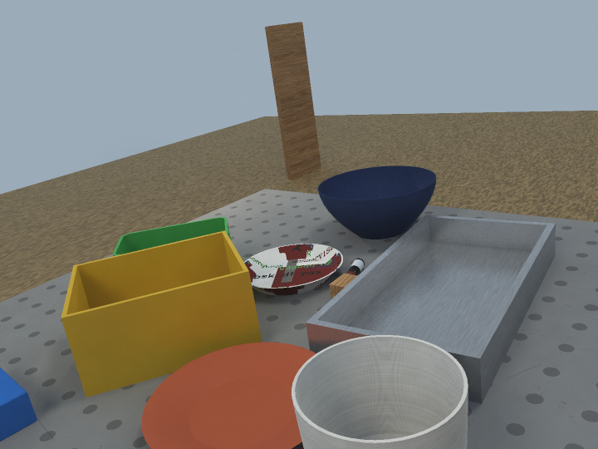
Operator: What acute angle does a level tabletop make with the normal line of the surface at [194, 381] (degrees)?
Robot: 67 deg.
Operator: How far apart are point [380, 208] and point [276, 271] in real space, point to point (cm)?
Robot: 16.4 cm.
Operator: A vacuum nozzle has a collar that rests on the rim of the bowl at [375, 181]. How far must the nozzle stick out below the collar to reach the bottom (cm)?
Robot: 7.5 cm.
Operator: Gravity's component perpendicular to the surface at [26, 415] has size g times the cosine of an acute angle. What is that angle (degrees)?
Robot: 90 deg.
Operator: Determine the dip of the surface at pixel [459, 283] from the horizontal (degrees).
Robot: 0 deg.
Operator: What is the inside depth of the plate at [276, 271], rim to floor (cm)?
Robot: 1.6 cm.
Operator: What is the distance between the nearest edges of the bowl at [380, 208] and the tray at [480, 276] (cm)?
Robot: 1.7 cm.
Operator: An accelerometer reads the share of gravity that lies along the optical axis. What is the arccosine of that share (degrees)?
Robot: 71 deg.
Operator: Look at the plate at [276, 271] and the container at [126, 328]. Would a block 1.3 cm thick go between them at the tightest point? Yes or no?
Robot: No.
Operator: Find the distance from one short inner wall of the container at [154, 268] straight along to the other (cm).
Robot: 16.8 cm.
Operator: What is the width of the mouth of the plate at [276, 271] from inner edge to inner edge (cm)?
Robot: 13.5 cm.
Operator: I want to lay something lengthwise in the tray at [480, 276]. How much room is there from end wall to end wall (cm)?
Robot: 28.9 cm.
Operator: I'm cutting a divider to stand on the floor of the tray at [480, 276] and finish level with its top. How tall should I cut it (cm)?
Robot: 3.5 cm.
